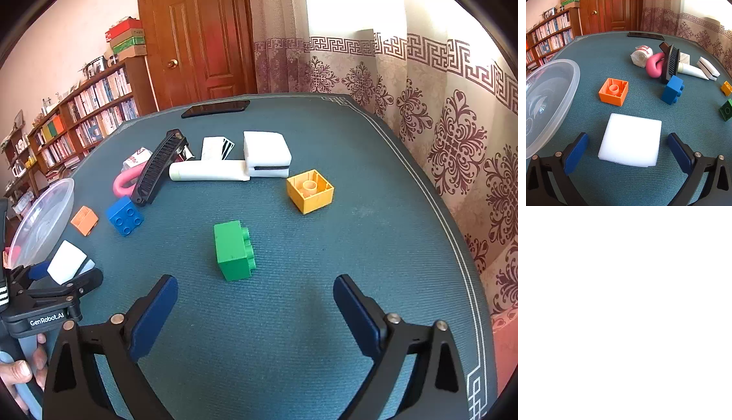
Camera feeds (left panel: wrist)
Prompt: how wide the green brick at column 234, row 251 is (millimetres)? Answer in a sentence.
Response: The span of the green brick at column 234, row 251 from edge to edge is 25 millimetres.

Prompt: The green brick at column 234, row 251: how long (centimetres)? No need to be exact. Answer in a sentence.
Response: The longest measurement of the green brick at column 234, row 251 is around 4 centimetres.

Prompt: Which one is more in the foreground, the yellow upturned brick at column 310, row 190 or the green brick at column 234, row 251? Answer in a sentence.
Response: From the camera's viewpoint, the closer of the yellow upturned brick at column 310, row 190 and the green brick at column 234, row 251 is the green brick.

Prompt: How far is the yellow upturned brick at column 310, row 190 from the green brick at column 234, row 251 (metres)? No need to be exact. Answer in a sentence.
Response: The real-world distance between the yellow upturned brick at column 310, row 190 and the green brick at column 234, row 251 is approximately 0.09 metres.

